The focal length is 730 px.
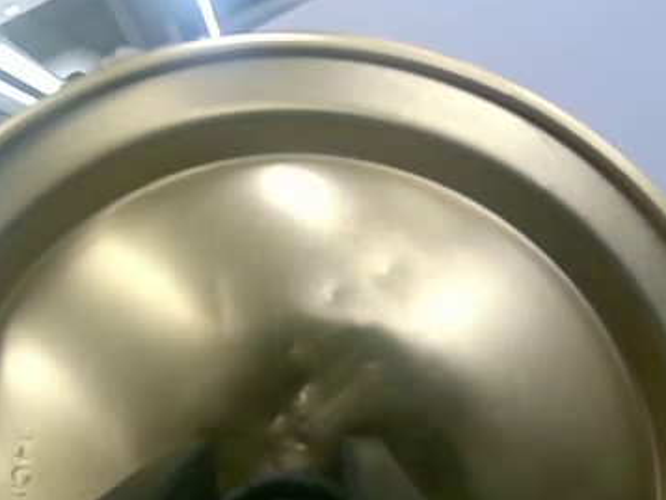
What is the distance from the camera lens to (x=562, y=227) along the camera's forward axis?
0.461ft

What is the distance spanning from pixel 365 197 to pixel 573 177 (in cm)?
4.1

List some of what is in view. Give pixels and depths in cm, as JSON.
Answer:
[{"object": "gold lid", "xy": [319, 290], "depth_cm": 14.5}]

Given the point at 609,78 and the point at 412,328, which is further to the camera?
the point at 609,78

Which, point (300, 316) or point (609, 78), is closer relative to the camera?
point (300, 316)

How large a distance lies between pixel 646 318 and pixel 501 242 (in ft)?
0.104

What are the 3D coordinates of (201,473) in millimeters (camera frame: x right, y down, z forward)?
(-21, 37, 117)

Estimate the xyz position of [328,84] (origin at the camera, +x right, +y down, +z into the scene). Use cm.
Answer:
(-0.1, -3.2, 14.4)

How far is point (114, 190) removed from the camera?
150mm

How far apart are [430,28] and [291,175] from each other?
1.200ft

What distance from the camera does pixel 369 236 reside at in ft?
0.480

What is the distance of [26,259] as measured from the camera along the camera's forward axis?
15.0 centimetres

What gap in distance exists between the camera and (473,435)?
14.1cm

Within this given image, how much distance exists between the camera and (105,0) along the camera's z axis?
3.330 m

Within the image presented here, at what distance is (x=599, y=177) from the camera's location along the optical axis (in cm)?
13.8

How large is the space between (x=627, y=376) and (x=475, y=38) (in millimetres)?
383

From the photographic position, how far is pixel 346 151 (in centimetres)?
14.8
